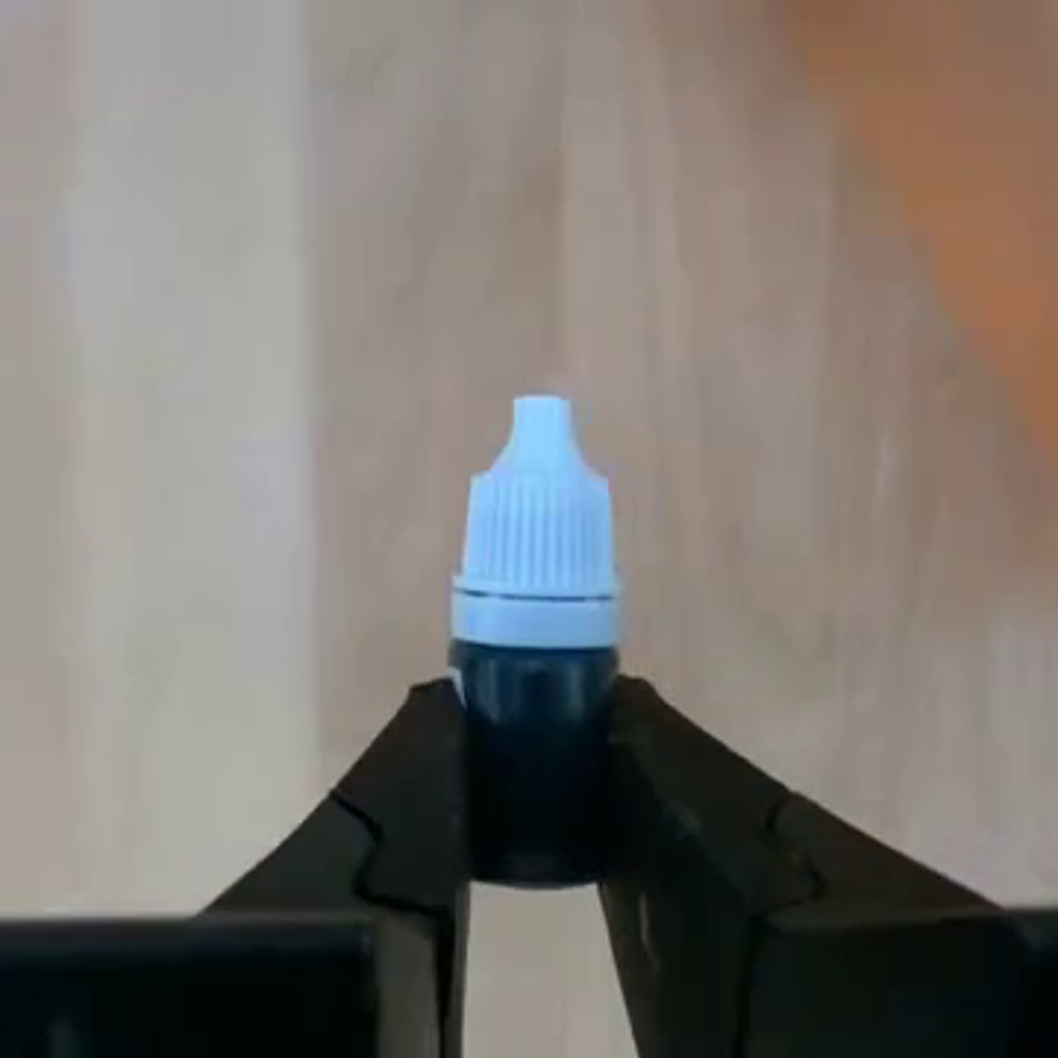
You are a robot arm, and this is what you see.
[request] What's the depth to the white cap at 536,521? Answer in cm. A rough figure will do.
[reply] About 10 centimeters.
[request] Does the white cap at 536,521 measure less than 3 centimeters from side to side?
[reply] Yes
